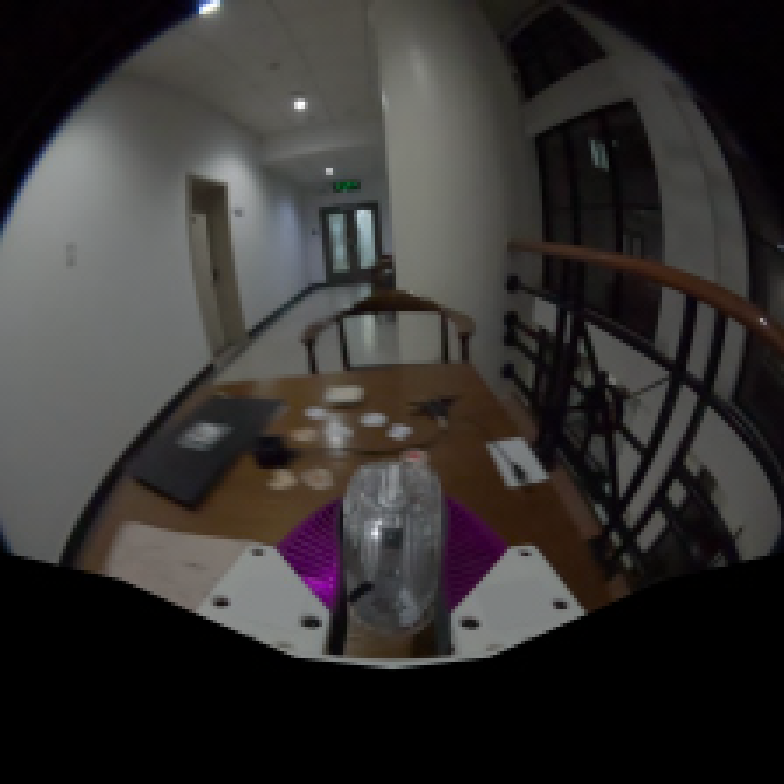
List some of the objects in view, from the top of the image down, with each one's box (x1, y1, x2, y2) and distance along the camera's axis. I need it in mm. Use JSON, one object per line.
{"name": "wooden chair", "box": [301, 290, 476, 374], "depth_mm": 1358}
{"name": "white small box", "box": [322, 385, 364, 406], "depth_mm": 608}
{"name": "black laptop", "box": [130, 396, 284, 508], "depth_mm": 434}
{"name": "white paper sheet", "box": [486, 438, 550, 486], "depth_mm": 441}
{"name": "black small box", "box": [252, 438, 294, 469], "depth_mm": 431}

